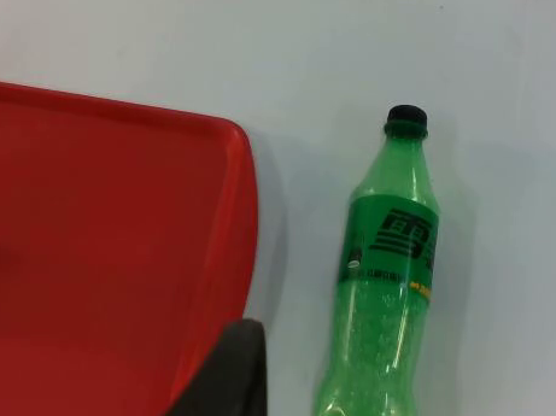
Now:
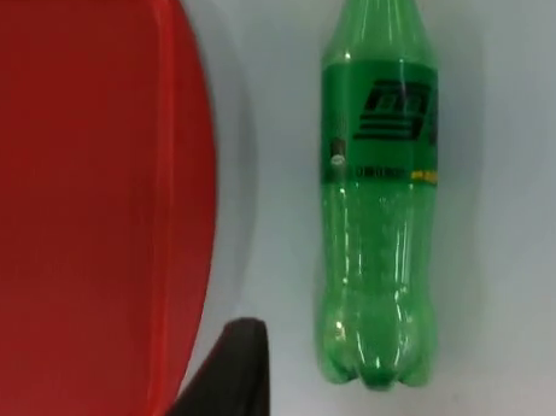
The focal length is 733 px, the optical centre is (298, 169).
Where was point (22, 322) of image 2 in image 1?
[64, 364]
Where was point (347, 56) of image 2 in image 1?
[372, 191]
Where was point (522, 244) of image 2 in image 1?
[492, 375]
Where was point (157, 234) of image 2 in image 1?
[193, 312]
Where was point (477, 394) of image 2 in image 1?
out of view
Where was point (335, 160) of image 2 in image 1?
[352, 265]
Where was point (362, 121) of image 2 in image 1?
[378, 236]
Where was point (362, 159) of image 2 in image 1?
[373, 264]
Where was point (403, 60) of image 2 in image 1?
[414, 200]
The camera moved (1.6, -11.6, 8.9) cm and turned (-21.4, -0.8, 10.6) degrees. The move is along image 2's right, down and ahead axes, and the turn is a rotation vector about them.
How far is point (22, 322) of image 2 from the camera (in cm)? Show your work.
Same point in image 1: (64, 364)
Lens distortion: small
Without the rotation = (64, 364) rotated by (21.4, 0.8, -10.6) degrees = (97, 124)
Parallax in y = 124 - 322 = -198 px
Pixels from centre = 124 - 169 = -45 px
Depth = (focal length · move down - pixels from centre · move ahead) / parallax = (733 · (-11.6) - (-45) · 8.9) / (-198) = (-8502.8 - (-400.5)) / (-198) = -8102.3 / (-198) = 40.9 cm
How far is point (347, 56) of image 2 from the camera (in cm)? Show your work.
Same point in image 1: (372, 191)
Lens distortion: small
Without the rotation = (372, 191) rotated by (21.4, 0.8, -10.6) degrees = (364, -108)
Parallax in y = -108 - 56 = -164 px
Pixels from centre = -108 - 169 = -277 px
Depth = (focal length · move down - pixels from centre · move ahead) / parallax = (733 · (-11.6) - (-277) · 8.9) / (-164) = (-8502.8 - (-2465.3)) / (-164) = -6037.5 / (-164) = 36.8 cm
